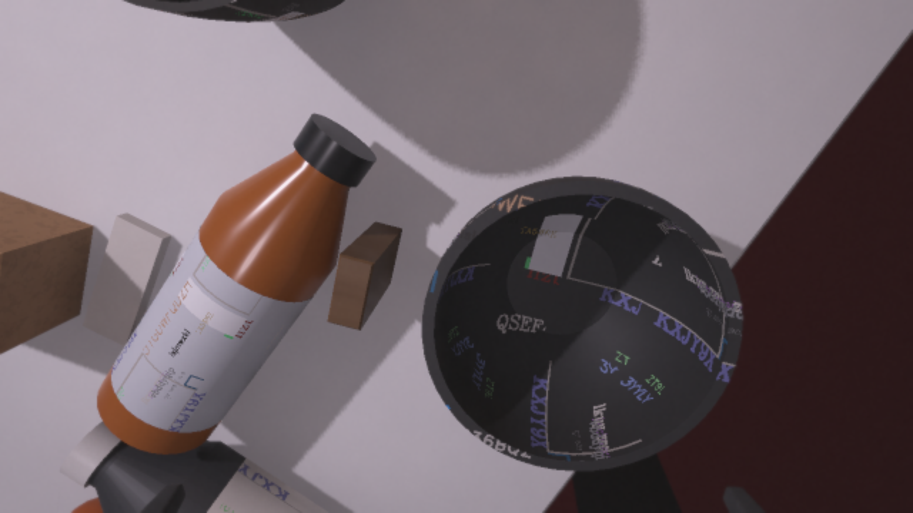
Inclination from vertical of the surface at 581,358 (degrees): 46
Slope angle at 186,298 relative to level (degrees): 23
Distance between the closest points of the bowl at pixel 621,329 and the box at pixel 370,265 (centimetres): 2.1
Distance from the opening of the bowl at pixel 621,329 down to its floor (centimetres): 5.7
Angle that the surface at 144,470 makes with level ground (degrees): 64
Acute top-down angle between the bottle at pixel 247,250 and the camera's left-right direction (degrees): 52
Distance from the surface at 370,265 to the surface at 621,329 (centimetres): 11.9
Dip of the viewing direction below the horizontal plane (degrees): 73
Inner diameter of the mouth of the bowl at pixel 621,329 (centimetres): 10.2
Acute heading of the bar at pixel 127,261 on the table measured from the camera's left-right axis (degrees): 63
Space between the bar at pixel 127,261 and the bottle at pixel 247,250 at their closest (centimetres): 1.3
